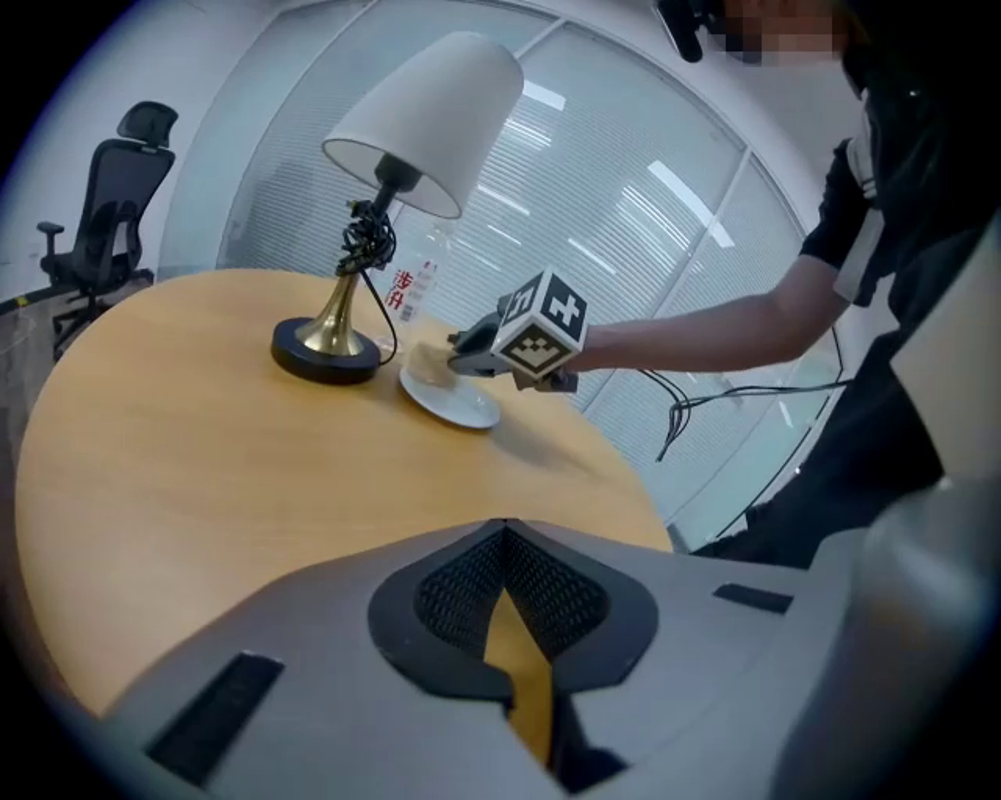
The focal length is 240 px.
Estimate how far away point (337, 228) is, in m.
0.752
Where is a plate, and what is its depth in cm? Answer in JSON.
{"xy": [455, 405], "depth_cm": 32.2}
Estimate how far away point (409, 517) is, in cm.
15.4
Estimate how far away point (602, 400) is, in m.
1.016
